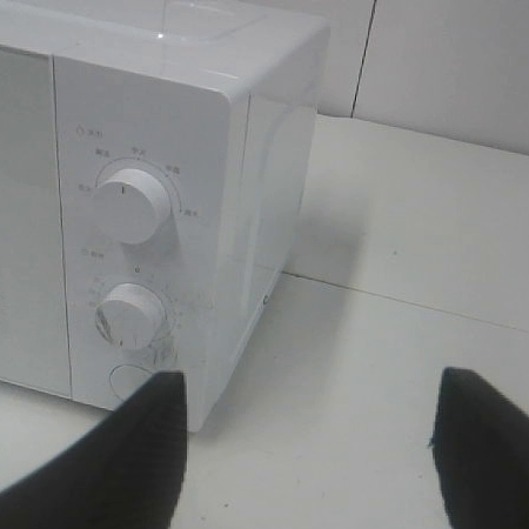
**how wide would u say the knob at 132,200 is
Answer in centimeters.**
Approximately 4 centimeters.

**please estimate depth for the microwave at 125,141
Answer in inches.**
Approximately 12 inches.

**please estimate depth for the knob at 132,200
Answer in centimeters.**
Approximately 30 centimeters.

